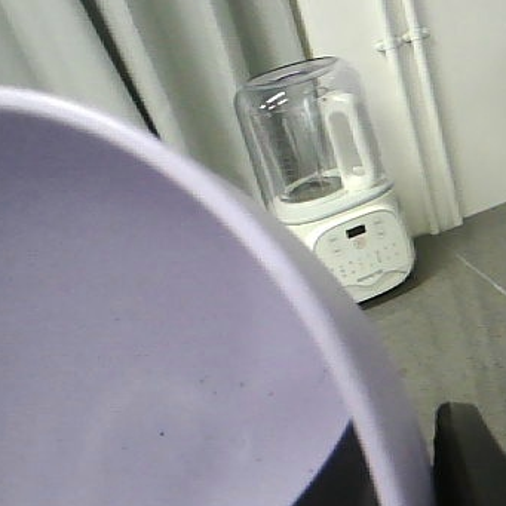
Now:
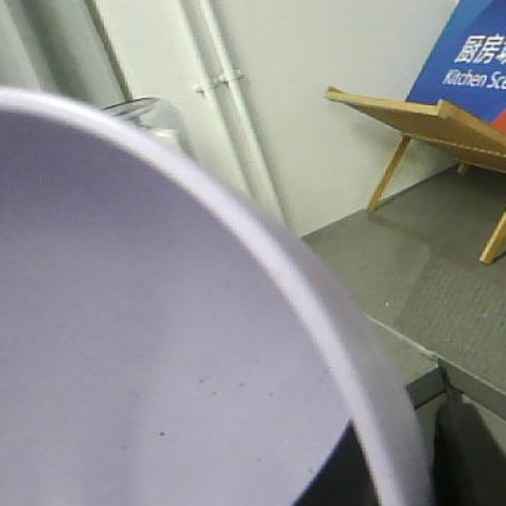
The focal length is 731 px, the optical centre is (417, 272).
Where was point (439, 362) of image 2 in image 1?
out of view
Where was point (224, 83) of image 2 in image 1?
[408, 43]
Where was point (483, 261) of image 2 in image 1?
out of view
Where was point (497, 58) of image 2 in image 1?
out of view
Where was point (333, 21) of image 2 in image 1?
out of view
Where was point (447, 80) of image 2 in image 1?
out of view
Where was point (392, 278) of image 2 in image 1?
out of view
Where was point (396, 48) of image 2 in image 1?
out of view
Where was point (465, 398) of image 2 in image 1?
out of view
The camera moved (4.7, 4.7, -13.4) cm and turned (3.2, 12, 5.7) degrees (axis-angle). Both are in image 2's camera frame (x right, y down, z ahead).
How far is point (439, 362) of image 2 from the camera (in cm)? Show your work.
Same point in image 1: out of view, so can't triangulate
Depth ≈ 98.4 cm
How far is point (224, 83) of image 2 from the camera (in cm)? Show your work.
Same point in image 1: (408, 43)
Lens distortion: small
Corrected for the turn = (408, 43) rotated by (-3.2, -12, -5.7) degrees = (233, 91)
Shift in x = 233 − 224 = 9 px, too small to triangulate
Depth ≈ 137.0 cm
